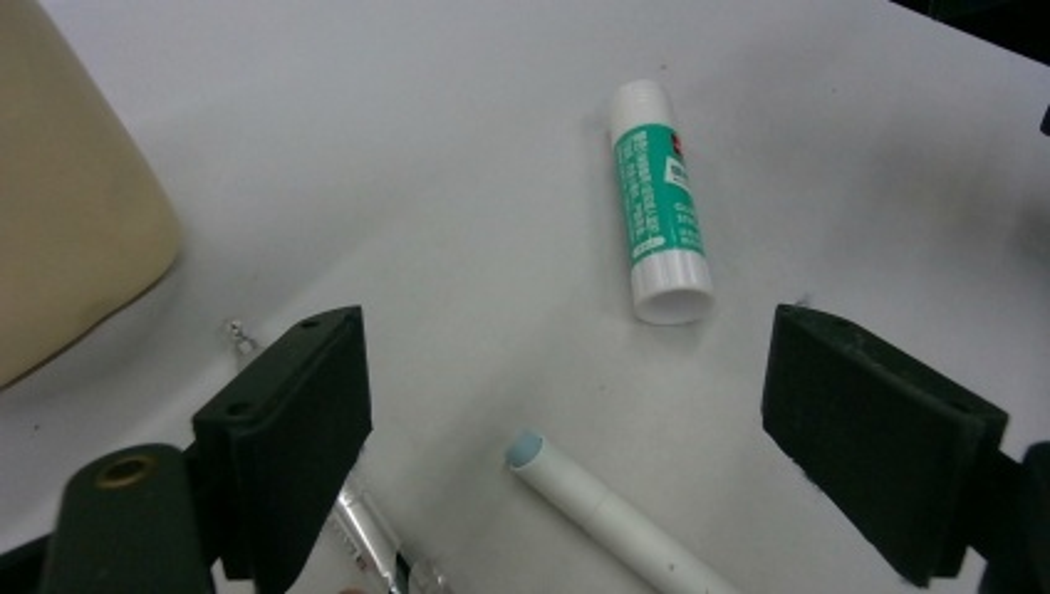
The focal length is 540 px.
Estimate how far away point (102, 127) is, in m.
0.13
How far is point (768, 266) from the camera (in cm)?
20.4
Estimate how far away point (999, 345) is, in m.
0.20
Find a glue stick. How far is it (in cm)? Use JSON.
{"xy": [669, 263], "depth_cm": 16.9}
